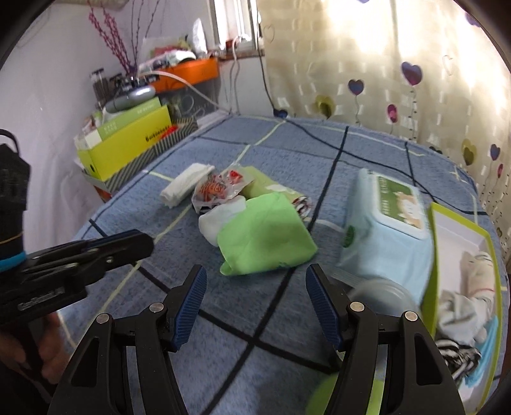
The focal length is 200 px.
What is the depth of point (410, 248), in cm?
12.9
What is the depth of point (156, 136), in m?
0.481
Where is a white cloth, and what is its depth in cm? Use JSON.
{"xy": [181, 186], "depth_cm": 27.4}
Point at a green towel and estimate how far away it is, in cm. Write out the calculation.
Position in the image: (267, 237)
Edges: (217, 240), (304, 226)
Size in the image = √((304 - 217)² + (240 - 226)²) = 88 px
Physical size ≈ 9.0 cm
Distance = focal length · physical size / size in the image = 200 · 9.0 / 88 = 20.5 cm
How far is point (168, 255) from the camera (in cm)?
21.9
